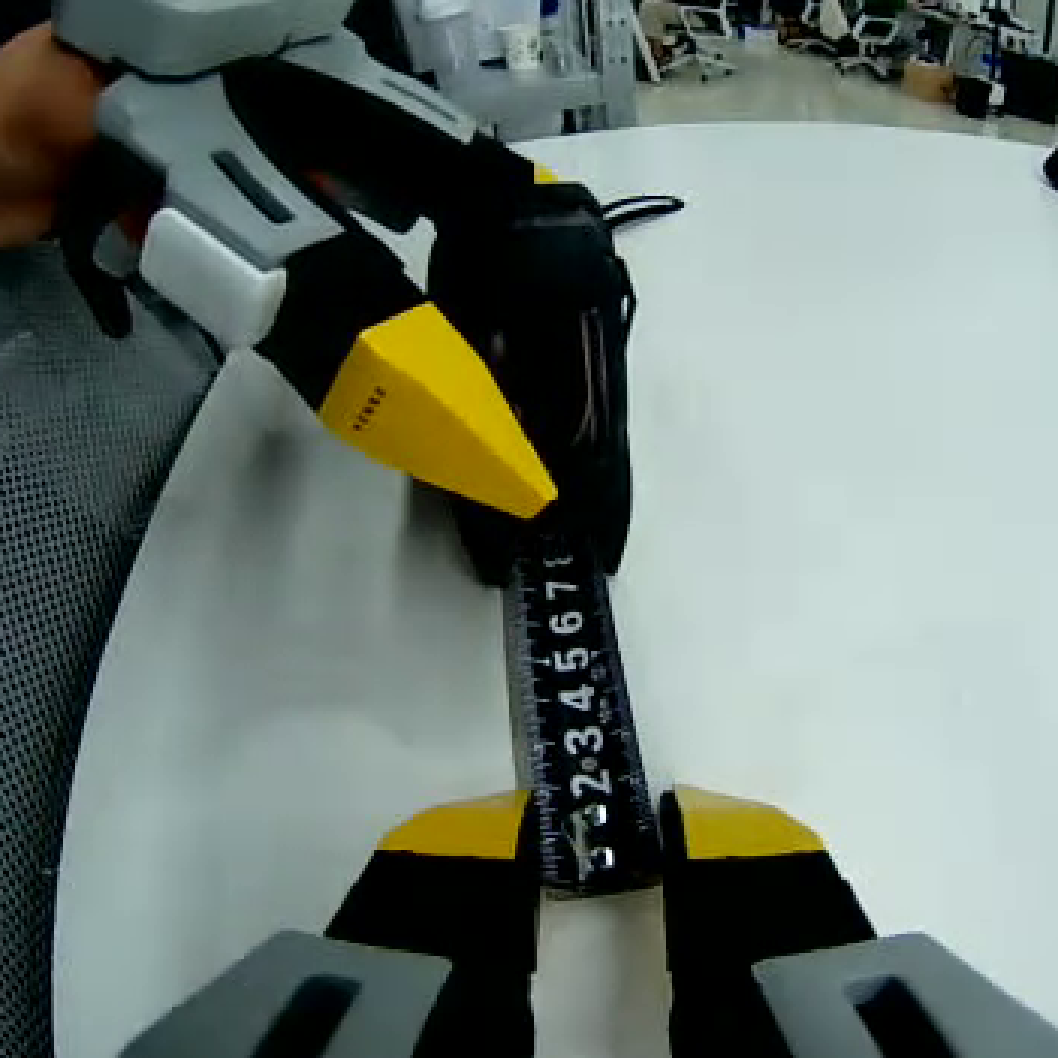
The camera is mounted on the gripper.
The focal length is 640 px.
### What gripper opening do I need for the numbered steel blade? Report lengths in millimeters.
23 mm

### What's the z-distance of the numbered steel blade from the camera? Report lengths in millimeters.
138 mm

